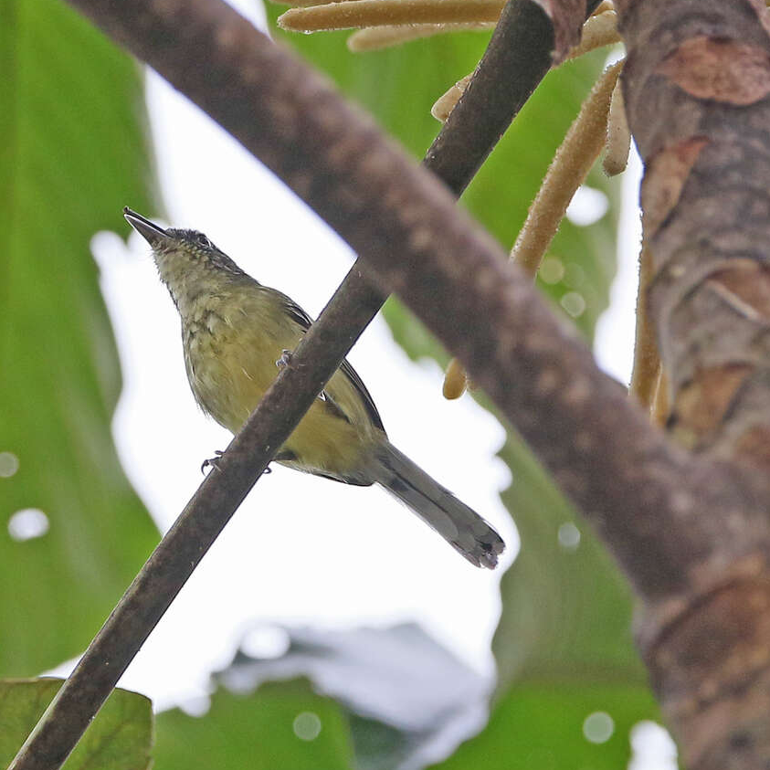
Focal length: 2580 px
**Question:** Guess how far the small bird is from the lens. Roughly is fine. Tell me briefly.
**Answer:** I'd say 550 millimetres.

**Question:** Camera distance of the spot at pixel (x=734, y=478)? Roughly is fine. Tell me briefly.
**Answer:** The camera is 254 millimetres from the spot at pixel (x=734, y=478).

**Question:** Find the difference in distance from the camera, the spot at pixel (x=22, y=333) versus the spot at pixel (x=729, y=536). Roughly is fine. Tell me briefly.
**Answer:** Approximately 247 millimetres.

**Question:** please estimate depth for the spot at pixel (x=728, y=126)
Roughly is fine. Tell me briefly.
**Answer:** The camera is 270 millimetres from the spot at pixel (x=728, y=126).

